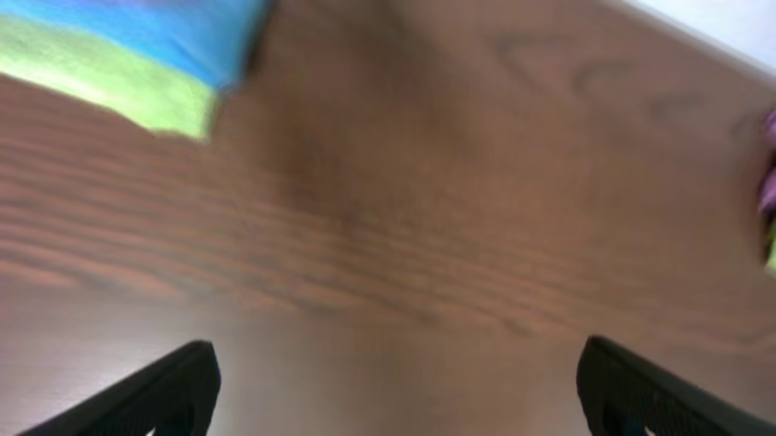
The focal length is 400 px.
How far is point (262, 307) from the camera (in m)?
0.266
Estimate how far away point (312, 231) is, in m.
0.281
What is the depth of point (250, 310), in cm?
26.3
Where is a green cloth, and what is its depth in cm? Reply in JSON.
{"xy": [63, 59], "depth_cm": 20.8}
